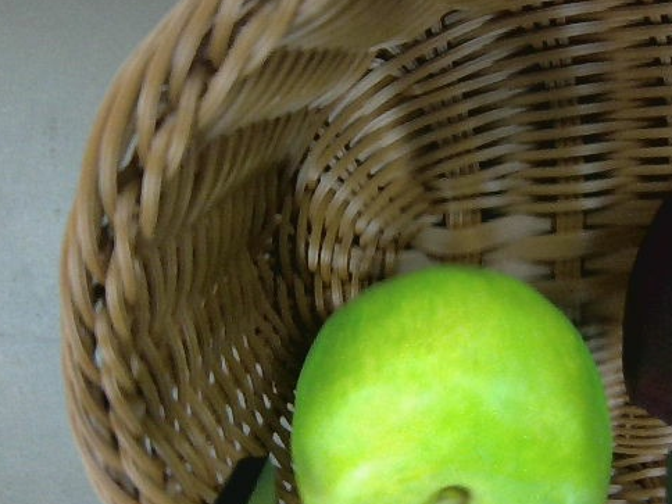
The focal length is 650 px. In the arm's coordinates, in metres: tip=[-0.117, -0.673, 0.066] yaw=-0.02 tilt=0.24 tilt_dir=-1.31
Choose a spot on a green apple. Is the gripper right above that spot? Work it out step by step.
Green apple: pixel (453, 436)
Where the gripper would land: (465, 468)
Gap right in the picture ≈ -0.004 m
Gap up in the picture ≈ 0.018 m
Picture right, in the arm's axes = (cos(yaw), sin(yaw)) = (cos(-0.02), sin(-0.02)) = (1.000, -0.020)
Picture up, in the arm's axes = (-sin(yaw), cos(yaw)) = (0.020, 1.000)
Move = gap right × picture right + gap up × picture up = -0.004 × (1.000, -0.020) + 0.018 × (0.020, 1.000) = (-0.004, 0.018) m
New position = tip + move = (-0.117, -0.673) + (-0.004, 0.018) = (-0.121, -0.655) m
Distance to move = √((-0.004)² + 0.018²) = 0.018 m
Lined up (within 0.02 m)? 0.018 < 0.02, so yes
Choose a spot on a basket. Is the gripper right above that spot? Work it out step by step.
Basket: pixel (389, 89)
Where the gripper would land: (465, 468)
Gap right in the picture ≈ -0.014 m
Gap up in the picture ≈ 0.087 m
Picture right, in the arm's axes = (cos(yaw), sin(yaw)) = (cos(-0.02), sin(-0.02)) = (1.000, -0.020)
Picture up, in the arm's axes = (-sin(yaw), cos(yaw)) = (0.020, 1.000)
Move = gap right × picture right + gap up × picture up = -0.014 × (1.000, -0.020) + 0.087 × (0.020, 1.000) = (-0.012, 0.087) m
New position = tip + move = (-0.117, -0.673) + (-0.012, 0.087) = (-0.129, -0.586) m
Distance to move = √((-0.012)² + 0.087²) = 0.088 m
Lined up (within 0.02 m)? 0.088 ≥ 0.02, so no
